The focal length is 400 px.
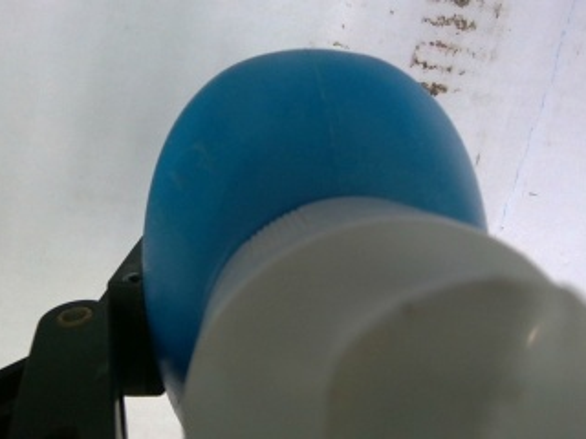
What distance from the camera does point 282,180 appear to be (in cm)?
8.2

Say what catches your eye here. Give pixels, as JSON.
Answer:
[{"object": "white cap", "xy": [411, 339]}]

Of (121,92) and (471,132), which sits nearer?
(121,92)

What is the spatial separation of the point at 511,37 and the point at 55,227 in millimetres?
264

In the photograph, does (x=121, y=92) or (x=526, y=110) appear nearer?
(x=121, y=92)

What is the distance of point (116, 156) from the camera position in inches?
8.00

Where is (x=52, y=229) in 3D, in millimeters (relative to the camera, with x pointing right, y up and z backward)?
(-131, -5, -206)

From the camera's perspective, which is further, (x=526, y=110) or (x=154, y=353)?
(x=526, y=110)

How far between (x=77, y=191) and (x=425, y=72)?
0.20 metres

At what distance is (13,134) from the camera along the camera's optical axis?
7.65 inches

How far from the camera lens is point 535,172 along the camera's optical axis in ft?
0.77

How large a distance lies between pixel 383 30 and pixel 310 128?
6.02 inches

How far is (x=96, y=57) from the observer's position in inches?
7.61

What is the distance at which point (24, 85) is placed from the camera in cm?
19.1

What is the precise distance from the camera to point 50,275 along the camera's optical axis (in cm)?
21.0

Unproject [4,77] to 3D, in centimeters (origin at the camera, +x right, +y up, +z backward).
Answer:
(-14.6, 7.2, -18.9)

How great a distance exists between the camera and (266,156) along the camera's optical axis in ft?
0.27

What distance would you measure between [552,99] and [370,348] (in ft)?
0.74
